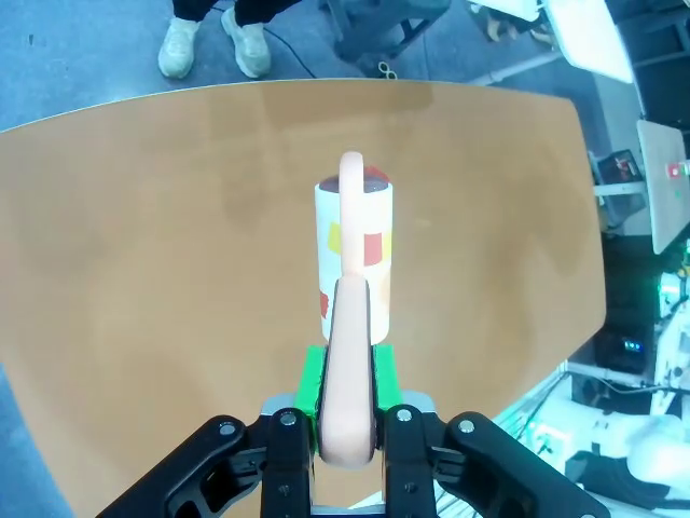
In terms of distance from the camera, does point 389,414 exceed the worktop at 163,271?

No.

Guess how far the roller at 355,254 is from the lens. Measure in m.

About 0.187 metres.

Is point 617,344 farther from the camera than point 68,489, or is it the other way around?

Point 617,344.

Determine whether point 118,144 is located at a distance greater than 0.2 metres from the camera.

Yes.

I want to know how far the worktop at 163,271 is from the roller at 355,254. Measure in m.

About 0.285 metres.

